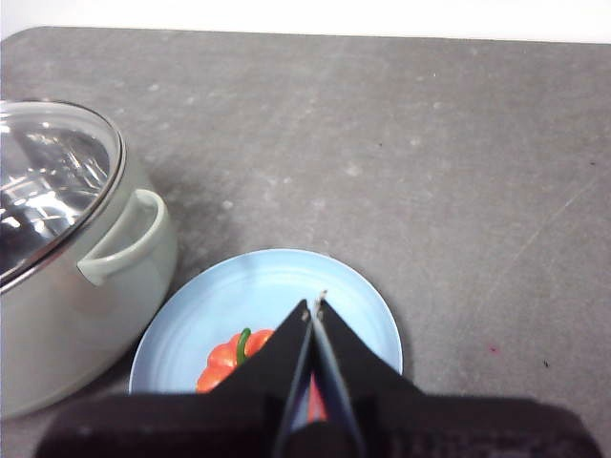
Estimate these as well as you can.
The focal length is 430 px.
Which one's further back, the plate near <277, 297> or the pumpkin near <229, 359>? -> plate
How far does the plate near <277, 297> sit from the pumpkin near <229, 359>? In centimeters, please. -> 10.1
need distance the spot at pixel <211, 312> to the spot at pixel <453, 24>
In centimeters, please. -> 57.4
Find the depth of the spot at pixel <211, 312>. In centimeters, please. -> 37.2
